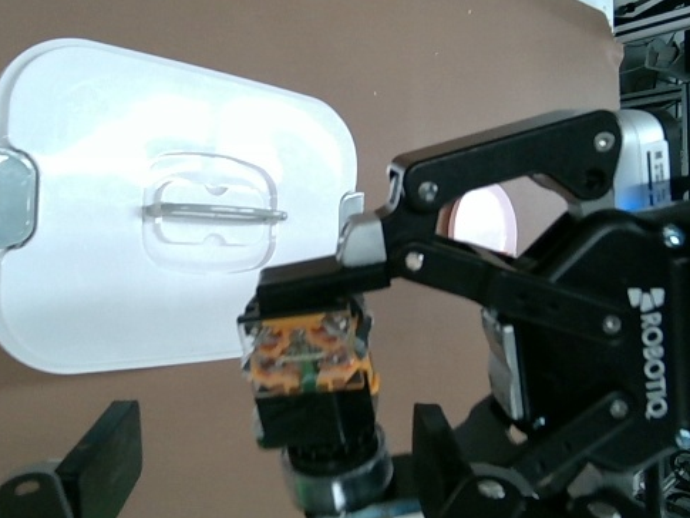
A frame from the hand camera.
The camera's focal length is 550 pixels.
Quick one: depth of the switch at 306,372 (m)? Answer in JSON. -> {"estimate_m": 0.159}
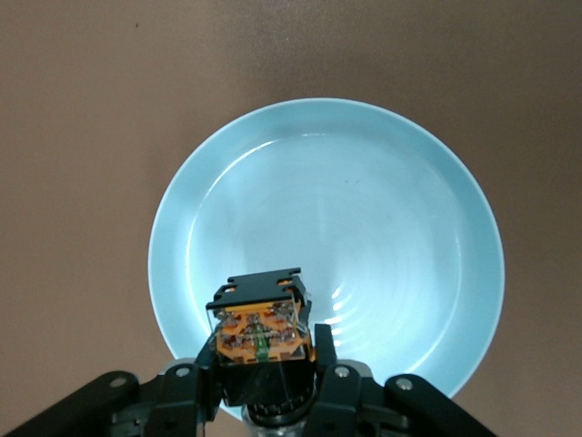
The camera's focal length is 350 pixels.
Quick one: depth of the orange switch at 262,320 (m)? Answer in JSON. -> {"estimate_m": 0.128}
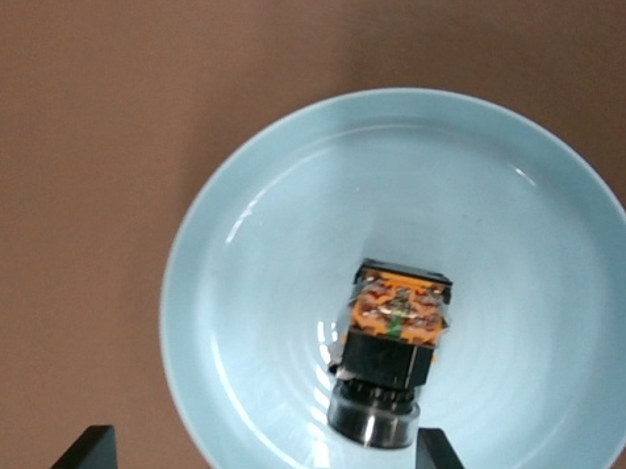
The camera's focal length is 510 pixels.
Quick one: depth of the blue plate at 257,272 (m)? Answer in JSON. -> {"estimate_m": 0.208}
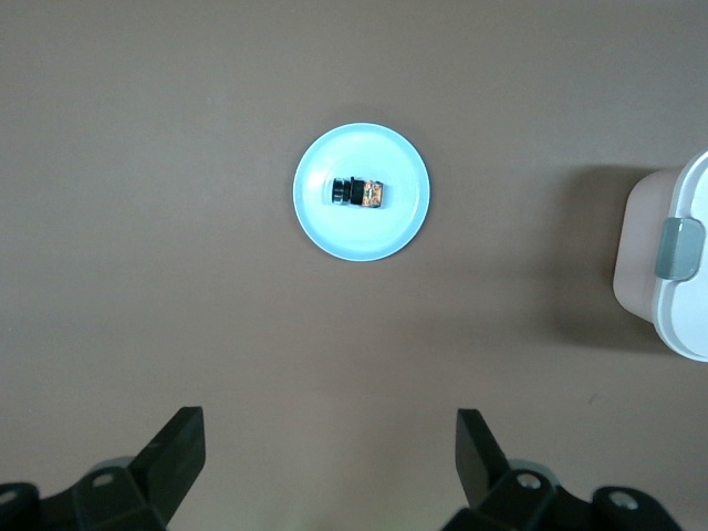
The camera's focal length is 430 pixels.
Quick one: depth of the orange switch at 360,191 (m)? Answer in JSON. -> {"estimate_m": 0.565}
